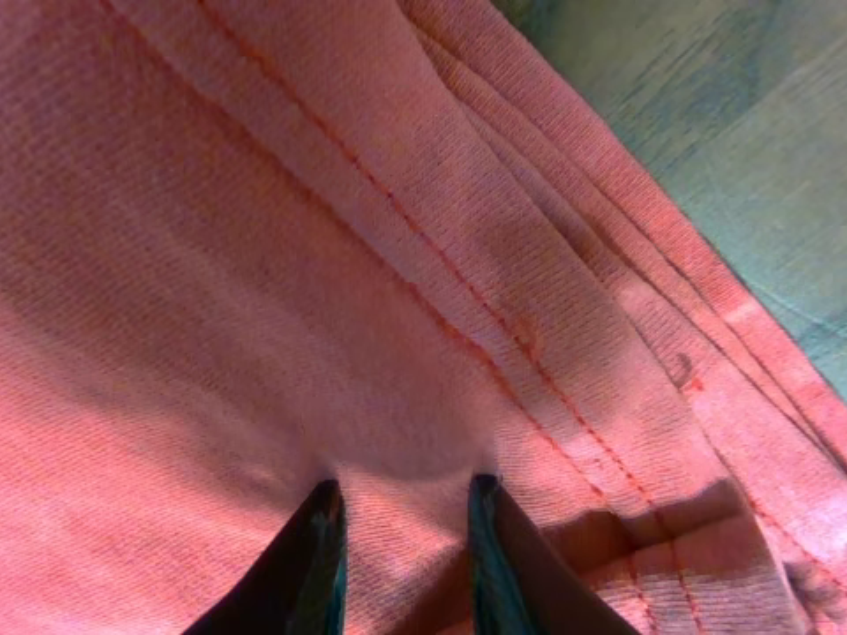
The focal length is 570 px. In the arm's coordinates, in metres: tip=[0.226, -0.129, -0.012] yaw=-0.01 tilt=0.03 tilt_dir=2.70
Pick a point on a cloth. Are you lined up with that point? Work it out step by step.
Cloth: at (270, 249)
Going straight down, the gripper lands at: (402, 525)
Error right in the picture: about -0.017 m
Error up in the picture: about 0.048 m
Picture right, in the arm's axes = (cos(yaw), sin(yaw)) = (cos(-0.01), sin(-0.01)) = (1.000, -0.010)
Picture up, in the arm's axes = (-sin(yaw), cos(yaw)) = (0.010, 1.000)
Move = error right * picture right + error up * picture up = -0.017 * (1.000, -0.010) + 0.048 * (0.010, 1.000) = (-0.017, 0.048) m
Target = tip + move = (0.226, -0.129) + (-0.017, 0.048) = (0.209, -0.081) m
Distance to move = sqrt((-0.017)^2 + 0.048^2) = 0.051 m
Lined up (within 0.02 m)? 0.051 >= 0.02, so no
